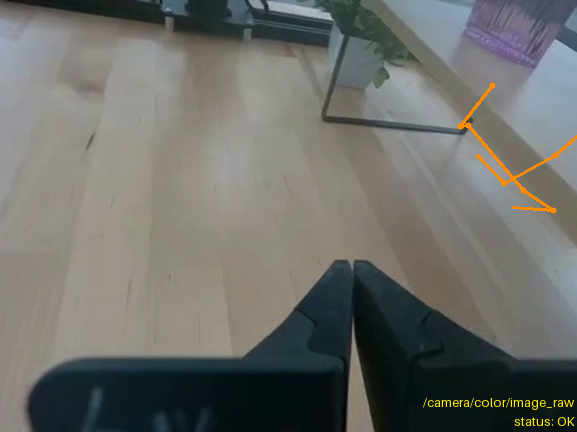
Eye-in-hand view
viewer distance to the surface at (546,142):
18.5 cm.
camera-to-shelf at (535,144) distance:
18.1 cm.
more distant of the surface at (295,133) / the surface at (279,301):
The surface at (295,133).
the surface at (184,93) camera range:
43.0 cm.
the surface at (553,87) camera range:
25.3 cm.
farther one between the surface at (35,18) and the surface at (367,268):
The surface at (35,18).
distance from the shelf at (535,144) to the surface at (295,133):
26.7 cm.
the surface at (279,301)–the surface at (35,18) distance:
46.6 cm.
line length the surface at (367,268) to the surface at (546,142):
15.0 cm.
